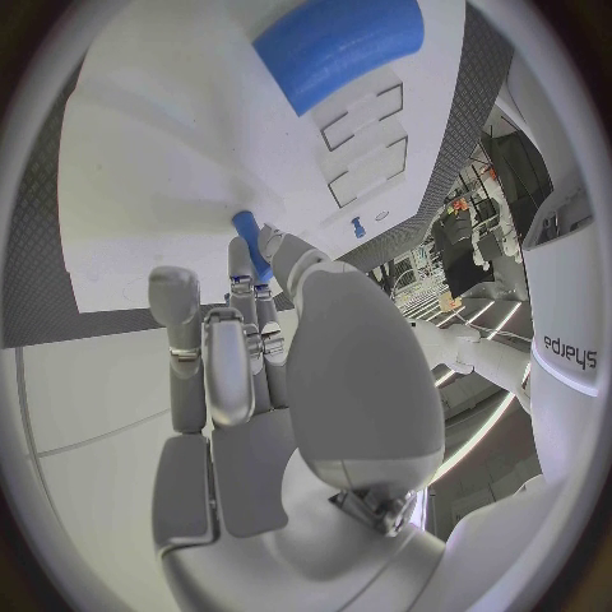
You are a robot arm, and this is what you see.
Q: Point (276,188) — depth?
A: 120 millimeters
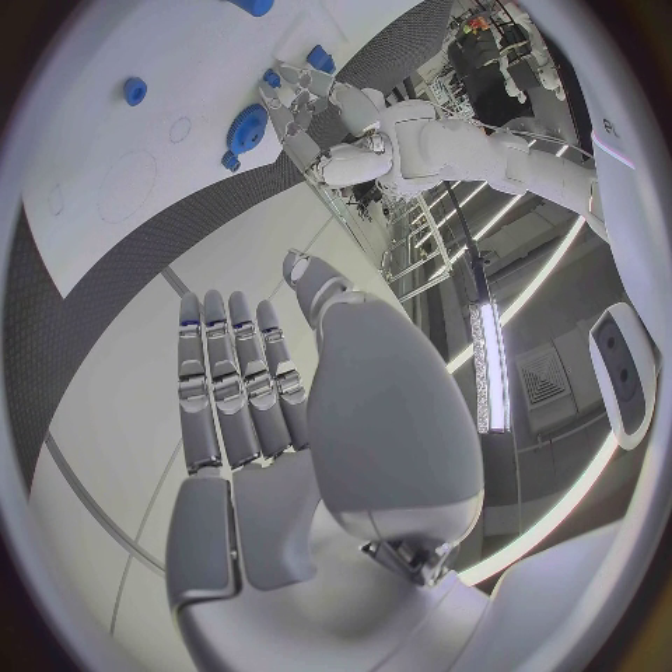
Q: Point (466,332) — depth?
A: 1912 millimeters
